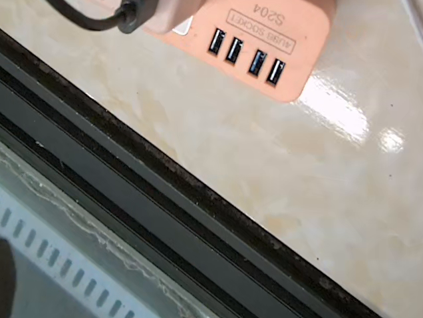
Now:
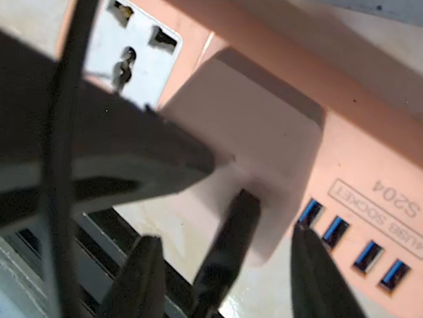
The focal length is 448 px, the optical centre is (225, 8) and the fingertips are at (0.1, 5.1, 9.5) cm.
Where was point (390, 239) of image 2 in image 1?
[268, 44]
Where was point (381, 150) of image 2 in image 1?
out of view
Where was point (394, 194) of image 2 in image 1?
[267, 11]
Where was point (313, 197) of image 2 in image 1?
[217, 26]
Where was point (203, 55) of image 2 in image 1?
out of view
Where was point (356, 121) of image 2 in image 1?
out of view
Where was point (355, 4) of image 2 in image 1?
out of view
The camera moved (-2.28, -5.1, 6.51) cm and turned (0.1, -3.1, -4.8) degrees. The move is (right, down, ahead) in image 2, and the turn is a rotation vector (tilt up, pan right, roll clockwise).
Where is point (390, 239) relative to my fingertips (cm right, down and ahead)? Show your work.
Match in image 1: (268, 44)
Lens distortion: small
With the camera's turn undone = (268, 44) rotated by (-0.1, 3.1, 4.8) degrees = (289, 50)
Disparity in y = 50 - 239 = -189 px
Pixels from centre = 50 - 8 = 42 px
Depth = (focal length × move down - pixels from centre × move ahead) / disparity = (448 × (-5.1) - 42 × 6.51) / (-189) = (-2284.8 - 273.42) / (-189) = -2558.22 / (-189) = 13.5 cm
Right of the camera ≈ 5.0 cm
Down from the camera ≈ 6.5 cm
From the fingertips = (right, down, depth) - fingertips = (5.0, 6.5, 13.5) - (0.1, 5.1, 9.5) = (4.9, 1.4, 4.0) cm
Would the fingertips close on that exact spot? no
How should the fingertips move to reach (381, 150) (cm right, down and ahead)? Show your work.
Match in image 1: out of view, so can't triangulate
Estimated depth ≈ 14.0 cm
Right of the camera ≈ 4.9 cm
Down from the camera ≈ 4.1 cm
From the fingertips = (right, down, depth) - fingertips = (4.9, 4.1, 14.0) - (0.1, 5.1, 9.5) = (4.8, -1.0, 4.5) cm
Would the fingertips close on that exact spot? no
